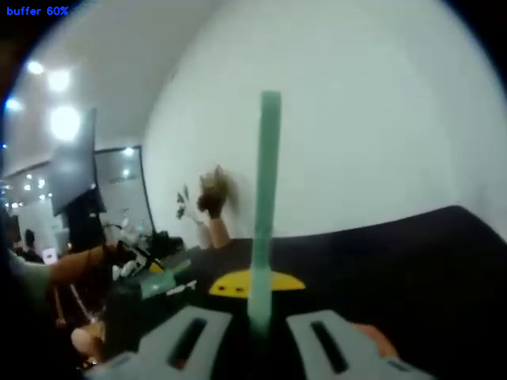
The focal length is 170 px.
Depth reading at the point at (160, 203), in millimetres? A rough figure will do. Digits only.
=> 1738
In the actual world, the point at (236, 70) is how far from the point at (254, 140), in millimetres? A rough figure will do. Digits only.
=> 395
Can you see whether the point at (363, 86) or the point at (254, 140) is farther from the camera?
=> point at (254, 140)
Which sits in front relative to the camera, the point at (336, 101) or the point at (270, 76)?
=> point at (336, 101)
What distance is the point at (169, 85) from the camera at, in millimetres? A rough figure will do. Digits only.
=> 1214
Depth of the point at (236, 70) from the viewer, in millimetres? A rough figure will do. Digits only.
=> 658
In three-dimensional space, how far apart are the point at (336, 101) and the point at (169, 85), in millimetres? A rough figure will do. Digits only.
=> 1562
